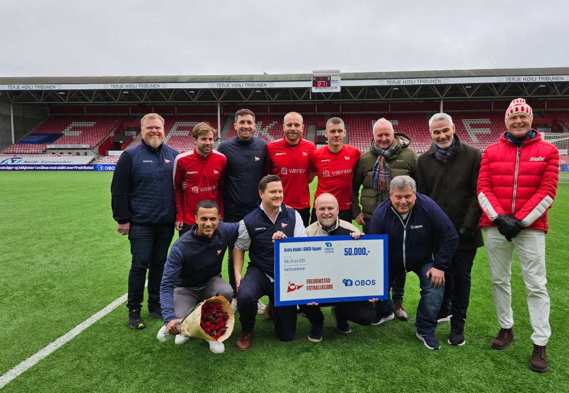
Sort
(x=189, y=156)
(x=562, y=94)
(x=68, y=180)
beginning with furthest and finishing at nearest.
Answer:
(x=562, y=94) > (x=68, y=180) > (x=189, y=156)

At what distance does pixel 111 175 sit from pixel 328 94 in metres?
20.3

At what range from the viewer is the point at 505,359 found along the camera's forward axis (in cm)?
275

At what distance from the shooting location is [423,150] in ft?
101

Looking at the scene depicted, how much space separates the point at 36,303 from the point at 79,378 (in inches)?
72.9

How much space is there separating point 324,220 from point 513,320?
2006mm

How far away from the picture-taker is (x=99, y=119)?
39.3m

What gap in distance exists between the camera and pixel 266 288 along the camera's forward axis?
3.20m

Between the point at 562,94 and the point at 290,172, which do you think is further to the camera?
the point at 562,94

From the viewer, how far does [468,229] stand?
9.90 feet

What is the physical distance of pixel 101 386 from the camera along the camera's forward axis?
8.21 ft

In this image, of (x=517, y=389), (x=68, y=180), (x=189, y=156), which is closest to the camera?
(x=517, y=389)

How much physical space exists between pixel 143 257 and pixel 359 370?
87.6 inches

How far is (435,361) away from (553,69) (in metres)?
39.4

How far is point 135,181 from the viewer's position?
11.4ft

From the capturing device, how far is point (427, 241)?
3.07 metres

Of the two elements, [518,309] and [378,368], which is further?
[518,309]

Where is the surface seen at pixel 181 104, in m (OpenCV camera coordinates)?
(-11.10, -9.97, 38.34)

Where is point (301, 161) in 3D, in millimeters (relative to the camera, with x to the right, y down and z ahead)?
(192, -398, 3948)

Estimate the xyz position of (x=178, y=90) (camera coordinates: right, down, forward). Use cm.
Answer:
(-1001, -1000, 3361)

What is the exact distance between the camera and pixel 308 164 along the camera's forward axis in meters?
4.04

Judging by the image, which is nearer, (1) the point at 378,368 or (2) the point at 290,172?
(1) the point at 378,368

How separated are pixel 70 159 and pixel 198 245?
36.4 m
